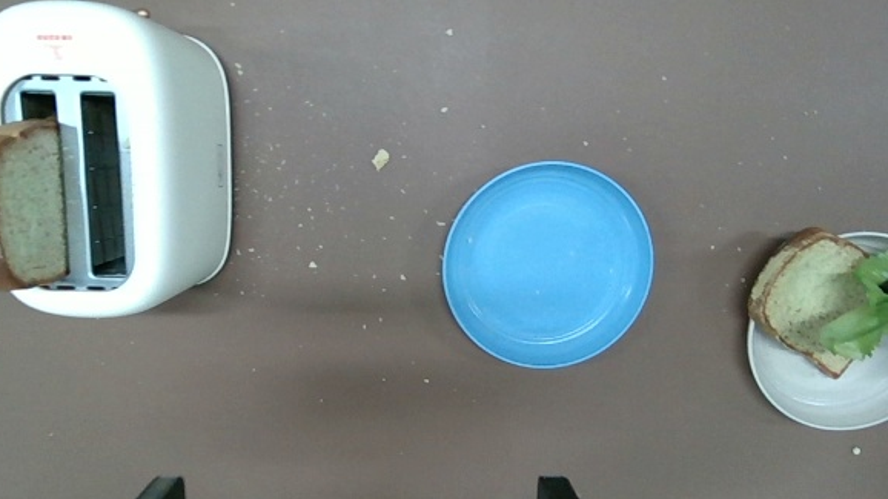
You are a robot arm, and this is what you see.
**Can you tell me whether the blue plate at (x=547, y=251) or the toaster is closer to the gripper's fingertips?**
the toaster

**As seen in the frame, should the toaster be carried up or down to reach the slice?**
down

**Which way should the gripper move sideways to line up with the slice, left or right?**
left

